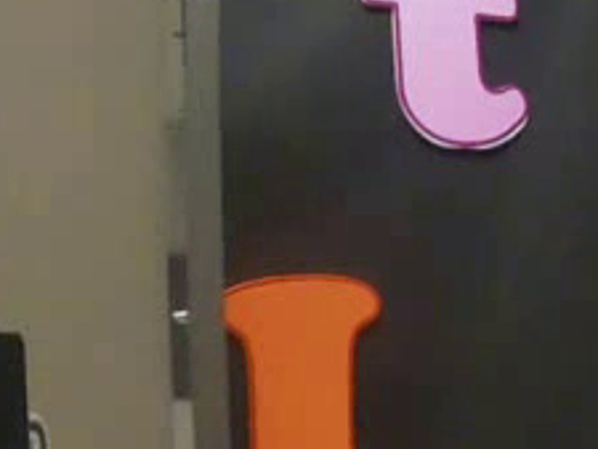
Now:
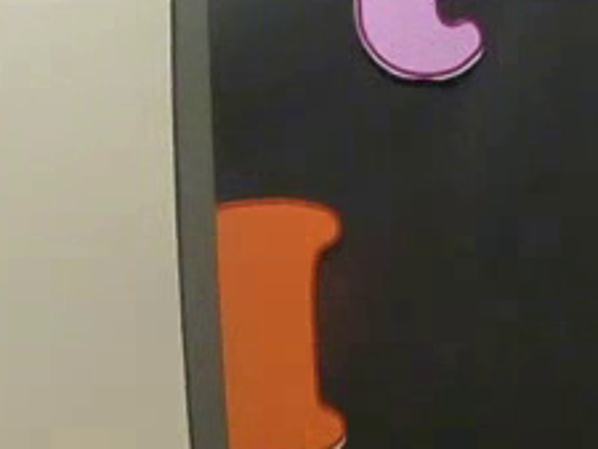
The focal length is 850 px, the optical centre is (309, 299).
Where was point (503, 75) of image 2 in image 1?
[548, 143]
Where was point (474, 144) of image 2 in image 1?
[518, 215]
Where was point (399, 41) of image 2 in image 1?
[442, 109]
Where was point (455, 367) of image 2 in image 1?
[496, 446]
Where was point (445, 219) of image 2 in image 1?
[487, 290]
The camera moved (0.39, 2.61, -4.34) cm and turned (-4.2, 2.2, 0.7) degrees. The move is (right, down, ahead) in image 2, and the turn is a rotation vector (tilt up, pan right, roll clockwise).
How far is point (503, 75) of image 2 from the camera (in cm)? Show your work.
Match in image 1: (548, 143)
Lens distortion: too large to triangulate
Estimated depth ≈ 103.3 cm
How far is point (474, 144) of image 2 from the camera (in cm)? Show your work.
Match in image 1: (518, 215)
Lens distortion: too large to triangulate
Estimated depth ≈ 102.6 cm
